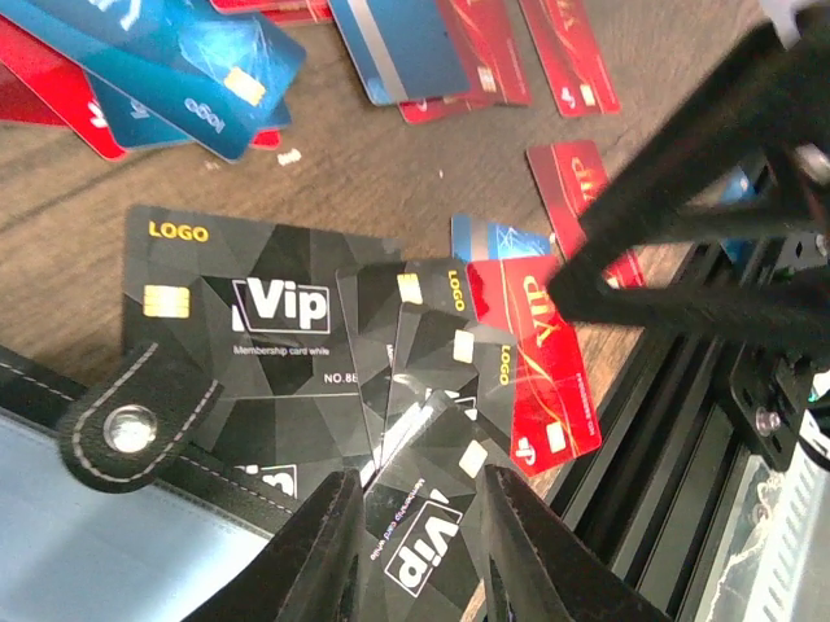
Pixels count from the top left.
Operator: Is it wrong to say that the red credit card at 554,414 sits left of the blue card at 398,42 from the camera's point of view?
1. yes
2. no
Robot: 1
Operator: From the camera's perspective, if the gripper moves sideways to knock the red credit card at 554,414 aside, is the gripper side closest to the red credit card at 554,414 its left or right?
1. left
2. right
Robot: 2
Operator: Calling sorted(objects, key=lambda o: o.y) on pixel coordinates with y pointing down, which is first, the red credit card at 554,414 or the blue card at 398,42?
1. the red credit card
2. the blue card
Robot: 2
